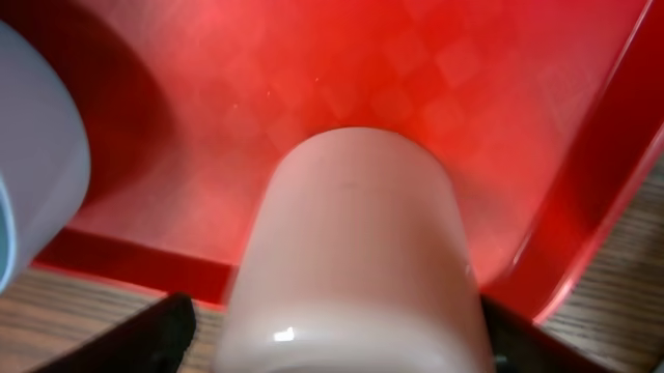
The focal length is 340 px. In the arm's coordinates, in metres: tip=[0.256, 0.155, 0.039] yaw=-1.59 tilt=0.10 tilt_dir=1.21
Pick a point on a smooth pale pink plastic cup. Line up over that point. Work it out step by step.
Smooth pale pink plastic cup: at (353, 249)
Spot straight below the gripper: (340, 223)
Offset right in the image ≈ 0.006 m
Offset up in the image ≈ 0.027 m (measured in the arm's xy plane; from this camera angle, the point appears below the landing spot)
Image right, in the arm's axes = (cos(yaw), sin(yaw)) = (cos(-1.59), sin(-1.59)) = (-0.019, -1.000)
Image up, in the arm's axes = (-sin(yaw), cos(yaw)) = (1.000, -0.019)
Move = offset right · image right + offset up · image up = 0.006 · (-0.019, -1.000) + 0.027 · (1.000, -0.019) = (0.027, -0.007) m
New position = tip + move = (0.256, 0.155) + (0.027, -0.007) = (0.283, 0.148) m
Distance to move = √(0.027² + (-0.007)²) = 0.028 m
Lined up before the move (within 0.02 m)? 0.028 ≥ 0.02, so no
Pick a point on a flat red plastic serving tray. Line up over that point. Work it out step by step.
Flat red plastic serving tray: at (312, 82)
Spot straight below the gripper: (340, 223)
Offset right in the image ≈ -0.011 m
Offset up in the image ≈ 0.057 m
Image right, in the arm's axes = (cos(yaw), sin(yaw)) = (cos(-1.59), sin(-1.59)) = (-0.019, -1.000)
Image up, in the arm's axes = (-sin(yaw), cos(yaw)) = (1.000, -0.019)
Move = offset right · image right + offset up · image up = -0.011 · (-0.019, -1.000) + 0.057 · (1.000, -0.019) = (0.057, 0.010) m
New position = tip + move = (0.256, 0.155) + (0.057, 0.010) = (0.313, 0.165) m
Distance to move = √(0.057² + 0.010²) = 0.058 m
Lined up before the move (within 0.02 m)? 0.058 ≥ 0.02, so no
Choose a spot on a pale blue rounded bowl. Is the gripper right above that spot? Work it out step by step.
Pale blue rounded bowl: at (36, 166)
Spot straight below the gripper: (340, 223)
Offset right in the image ≈ -0.100 m
Offset up in the image ≈ 0.031 m
Image right, in the arm's axes = (cos(yaw), sin(yaw)) = (cos(-1.59), sin(-1.59)) = (-0.019, -1.000)
Image up, in the arm's axes = (-sin(yaw), cos(yaw)) = (1.000, -0.019)
Move = offset right · image right + offset up · image up = -0.100 · (-0.019, -1.000) + 0.031 · (1.000, -0.019) = (0.033, 0.099) m
New position = tip + move = (0.256, 0.155) + (0.033, 0.099) = (0.289, 0.254) m
Distance to move = √(0.033² + 0.099²) = 0.104 m
Lined up (within 0.02 m)? 0.104 ≥ 0.02, so no
